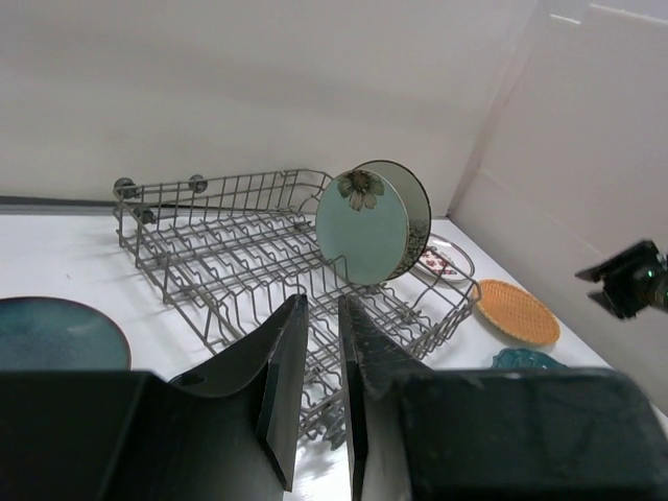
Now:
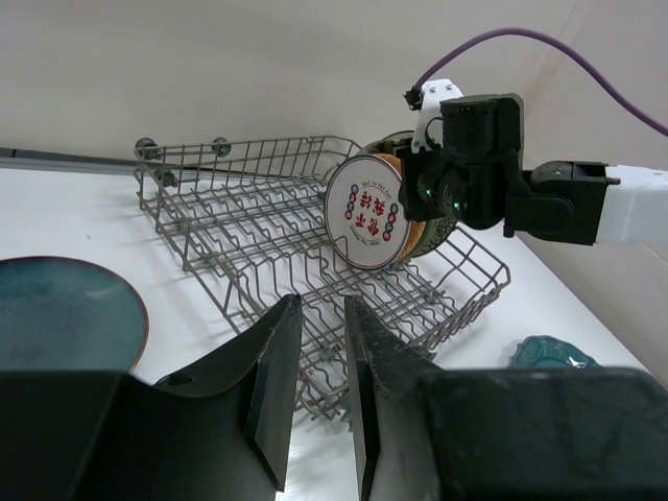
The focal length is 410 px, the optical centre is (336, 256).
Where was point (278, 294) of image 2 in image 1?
[258, 322]
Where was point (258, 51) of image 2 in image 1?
[230, 93]
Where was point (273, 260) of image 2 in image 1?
[252, 289]
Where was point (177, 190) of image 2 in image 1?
[156, 227]
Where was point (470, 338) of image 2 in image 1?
[447, 355]
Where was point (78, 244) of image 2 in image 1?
[58, 283]
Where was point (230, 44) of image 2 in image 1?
[203, 88]
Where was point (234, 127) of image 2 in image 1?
[210, 165]
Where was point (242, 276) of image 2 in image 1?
[222, 305]
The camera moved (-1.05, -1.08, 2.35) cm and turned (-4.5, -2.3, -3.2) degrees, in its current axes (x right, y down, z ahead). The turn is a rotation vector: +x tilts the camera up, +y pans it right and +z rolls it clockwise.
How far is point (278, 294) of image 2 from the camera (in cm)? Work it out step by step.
Same point in image 1: (258, 322)
Lens distortion: small
With the camera's turn undone = (258, 322) rotated by (4.5, 2.3, 3.2) degrees = (273, 285)
Shift in y = 285 − 294 = -9 px, too small to triangulate
Depth ≈ 56.8 cm
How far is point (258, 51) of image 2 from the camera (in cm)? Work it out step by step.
Same point in image 1: (230, 93)
Lens distortion: small
With the camera's turn undone = (230, 93) rotated by (4.5, 2.3, 3.2) degrees = (254, 51)
Shift in x = 254 − 258 = -4 px, too small to triangulate
Depth ≈ 65.4 cm
